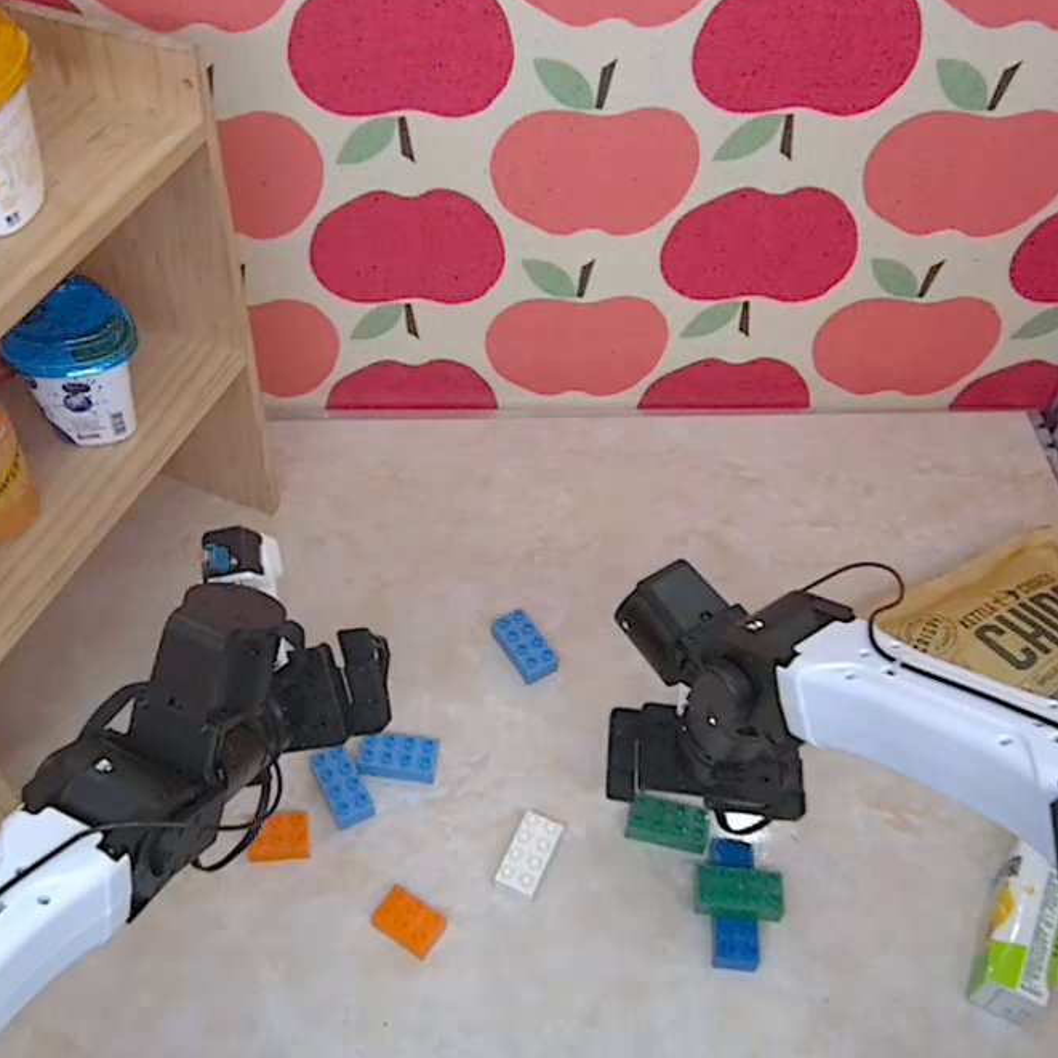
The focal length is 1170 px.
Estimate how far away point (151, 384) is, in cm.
96.7
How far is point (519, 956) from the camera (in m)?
0.888
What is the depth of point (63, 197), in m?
0.766
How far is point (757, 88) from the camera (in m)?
1.005
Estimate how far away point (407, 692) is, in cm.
102.7
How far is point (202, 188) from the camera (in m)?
0.868
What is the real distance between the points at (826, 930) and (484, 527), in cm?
47.7
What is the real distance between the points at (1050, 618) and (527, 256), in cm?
56.3
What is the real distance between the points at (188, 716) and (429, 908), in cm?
36.2
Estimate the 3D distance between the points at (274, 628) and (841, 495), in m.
0.733
